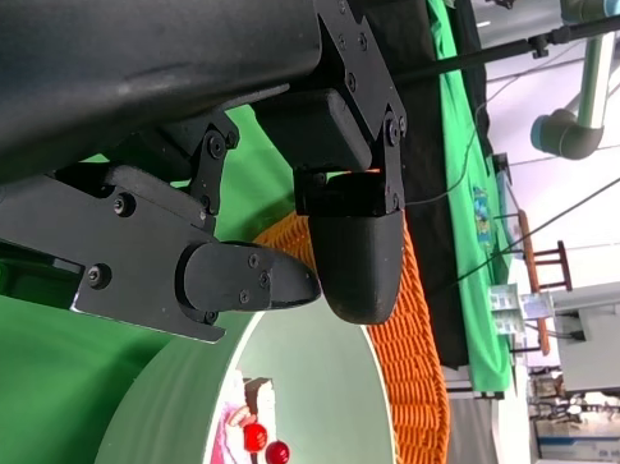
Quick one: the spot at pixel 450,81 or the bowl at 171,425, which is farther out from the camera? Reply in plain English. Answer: Between the bowl at 171,425 and the spot at pixel 450,81, the one lying at greater depth is the spot at pixel 450,81.
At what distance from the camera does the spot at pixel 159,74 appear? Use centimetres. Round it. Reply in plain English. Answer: The estimated depth of the spot at pixel 159,74 from the camera is 6cm.
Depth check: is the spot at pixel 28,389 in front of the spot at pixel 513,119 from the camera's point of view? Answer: Yes
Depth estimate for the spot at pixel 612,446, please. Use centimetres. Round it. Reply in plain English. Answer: In camera coordinates, the spot at pixel 612,446 has a depth of 429cm.
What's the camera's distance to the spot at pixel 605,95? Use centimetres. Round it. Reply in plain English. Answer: The spot at pixel 605,95 sits 128cm from the camera.
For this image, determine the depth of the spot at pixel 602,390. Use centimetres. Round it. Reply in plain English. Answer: In camera coordinates, the spot at pixel 602,390 has a depth of 122cm.
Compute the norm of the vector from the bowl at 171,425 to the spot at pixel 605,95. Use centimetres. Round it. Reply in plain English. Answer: The straight-line distance between the bowl at 171,425 and the spot at pixel 605,95 is 144cm.
